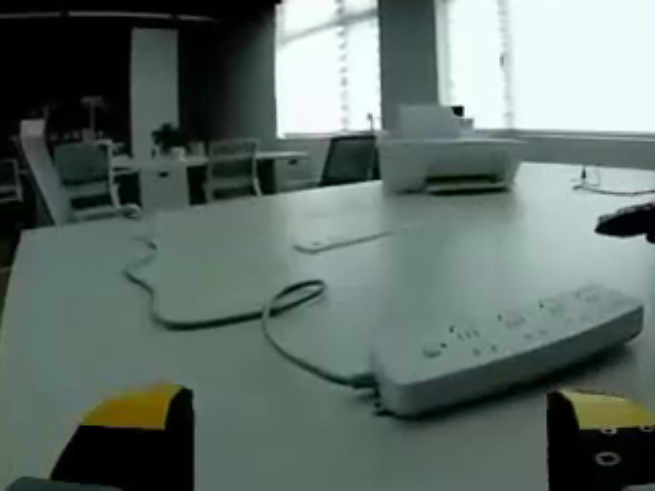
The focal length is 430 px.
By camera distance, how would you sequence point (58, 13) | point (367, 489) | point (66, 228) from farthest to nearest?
point (58, 13)
point (66, 228)
point (367, 489)

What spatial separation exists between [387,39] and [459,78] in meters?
0.81

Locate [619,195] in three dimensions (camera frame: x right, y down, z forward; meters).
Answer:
(0.855, -0.128, 1.053)

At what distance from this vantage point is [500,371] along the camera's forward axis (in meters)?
0.26

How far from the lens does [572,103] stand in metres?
2.34

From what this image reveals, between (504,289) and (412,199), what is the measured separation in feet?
2.44

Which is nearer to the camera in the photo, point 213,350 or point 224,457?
point 224,457

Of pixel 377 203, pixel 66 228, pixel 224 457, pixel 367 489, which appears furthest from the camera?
pixel 377 203

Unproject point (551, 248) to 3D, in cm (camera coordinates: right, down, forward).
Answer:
(34.6, 1.1, 60.6)

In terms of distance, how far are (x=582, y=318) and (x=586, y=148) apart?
8.531 feet

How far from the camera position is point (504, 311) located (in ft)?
1.05

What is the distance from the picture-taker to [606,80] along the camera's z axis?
2.10 m

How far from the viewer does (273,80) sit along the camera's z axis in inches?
189.16

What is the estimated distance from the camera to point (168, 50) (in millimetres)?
5237

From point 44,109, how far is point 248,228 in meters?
5.41

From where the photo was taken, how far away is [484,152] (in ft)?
3.97

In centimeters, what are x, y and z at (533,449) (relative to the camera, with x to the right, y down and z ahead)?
(11.5, 12.2, 20.9)

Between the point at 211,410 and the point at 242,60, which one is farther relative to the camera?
the point at 242,60

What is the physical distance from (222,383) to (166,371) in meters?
0.05

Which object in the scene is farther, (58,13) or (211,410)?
(58,13)

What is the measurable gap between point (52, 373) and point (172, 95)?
19.355 feet

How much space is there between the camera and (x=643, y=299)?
0.37 m

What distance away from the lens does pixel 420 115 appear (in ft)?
4.77
